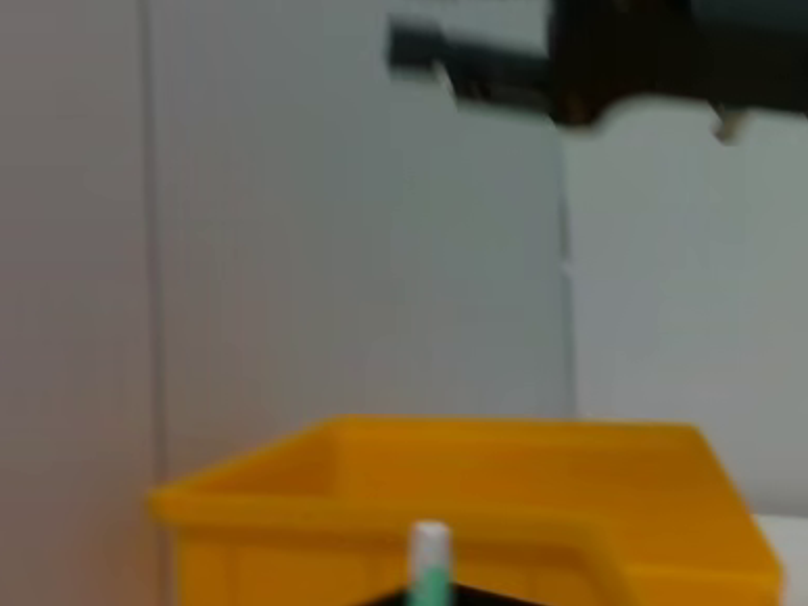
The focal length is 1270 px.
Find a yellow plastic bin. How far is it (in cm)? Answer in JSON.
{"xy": [646, 521], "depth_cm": 54.7}
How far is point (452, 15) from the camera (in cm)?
78.7
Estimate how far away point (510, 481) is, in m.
0.569
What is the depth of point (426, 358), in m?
0.738
